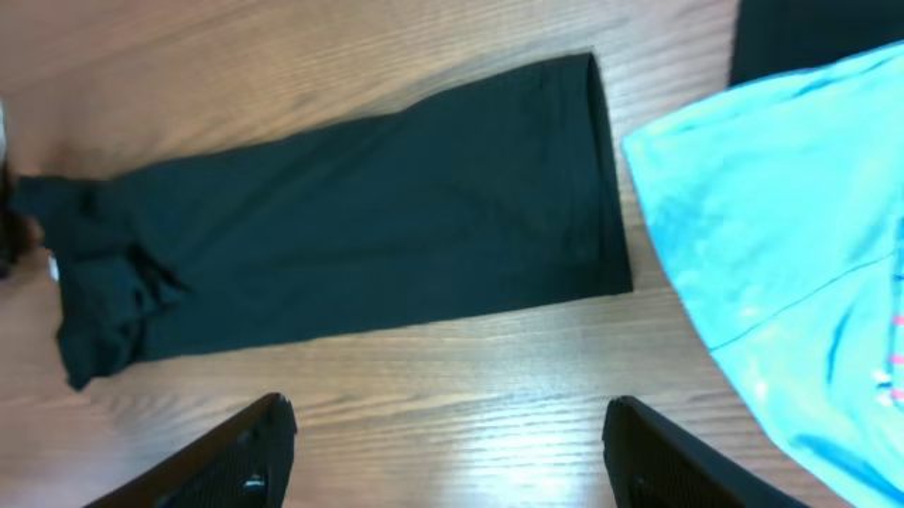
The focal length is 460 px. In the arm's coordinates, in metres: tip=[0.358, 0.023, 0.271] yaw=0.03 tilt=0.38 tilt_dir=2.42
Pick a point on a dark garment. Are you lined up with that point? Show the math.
Dark garment: at (798, 34)
Where the gripper would land: (549, 237)
Gap right in the picture ≈ 0.152 m
Gap up in the picture ≈ 0.138 m
Picture right, in the arm's axes = (cos(yaw), sin(yaw)) = (cos(0.03), sin(0.03)) = (1.000, 0.030)
Picture up, in the arm's axes = (-sin(yaw), cos(yaw)) = (-0.030, 1.000)
Move = gap right * picture right + gap up * picture up = 0.152 * (1.000, 0.030) + 0.138 * (-0.030, 1.000) = (0.148, 0.143) m
Goal = tip + move = (0.358, 0.023) + (0.148, 0.143) = (0.506, 0.166) m
Distance to move = sqrt(0.148^2 + 0.143^2) = 0.206 m
Lined up (within 0.02 m)? 0.206 >= 0.02, so no
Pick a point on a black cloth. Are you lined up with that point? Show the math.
Black cloth: at (425, 213)
Where the gripper would land: (549, 237)
Gap right in the picture ≈ -0.103 m
Gap up in the picture ≈ 0.015 m
Picture right, in the arm's axes = (cos(yaw), sin(yaw)) = (cos(0.03), sin(0.03)) = (1.000, 0.030)
Picture up, in the arm's axes = (-sin(yaw), cos(yaw)) = (-0.030, 1.000)
Move = gap right * picture right + gap up * picture up = -0.103 * (1.000, 0.030) + 0.015 * (-0.030, 1.000) = (-0.103, 0.012) m
Goal = tip + move = (0.358, 0.023) + (-0.103, 0.012) = (0.255, 0.035) m
Distance to move = sqrt((-0.103)^2 + 0.012^2) = 0.104 m
Lined up (within 0.02 m)? 0.104 >= 0.02, so no
